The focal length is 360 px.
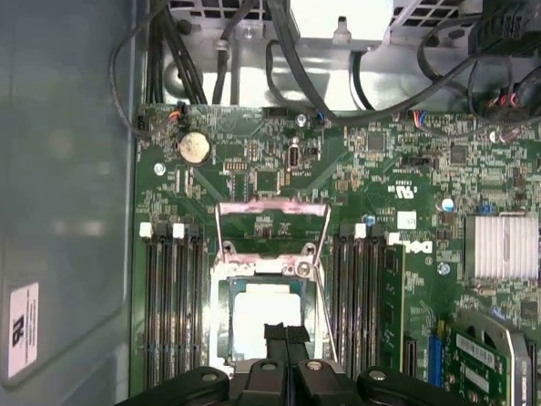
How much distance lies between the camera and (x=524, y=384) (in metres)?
0.179

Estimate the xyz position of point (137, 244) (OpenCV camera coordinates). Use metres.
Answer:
(-0.090, 0.028, 0.240)

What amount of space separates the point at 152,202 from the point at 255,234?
0.073 metres

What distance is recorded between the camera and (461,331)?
21.8 centimetres

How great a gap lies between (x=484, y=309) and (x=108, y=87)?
0.282m

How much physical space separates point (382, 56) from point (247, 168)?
0.429 ft

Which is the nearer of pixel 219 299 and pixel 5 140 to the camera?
pixel 5 140

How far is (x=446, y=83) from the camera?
0.245m

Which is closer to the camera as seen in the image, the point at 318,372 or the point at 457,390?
the point at 318,372

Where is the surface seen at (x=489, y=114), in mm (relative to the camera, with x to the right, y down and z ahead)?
(150, -61, 246)

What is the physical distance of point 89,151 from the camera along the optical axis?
17.9cm

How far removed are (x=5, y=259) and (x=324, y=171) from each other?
0.607 ft

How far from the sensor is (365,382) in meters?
0.106

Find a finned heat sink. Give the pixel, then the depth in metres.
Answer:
[502,245], 0.243 metres

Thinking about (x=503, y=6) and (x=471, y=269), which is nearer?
(x=503, y=6)

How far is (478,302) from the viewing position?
0.250 m

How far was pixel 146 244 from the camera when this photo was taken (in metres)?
0.236

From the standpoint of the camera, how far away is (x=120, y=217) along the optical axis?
0.738 ft
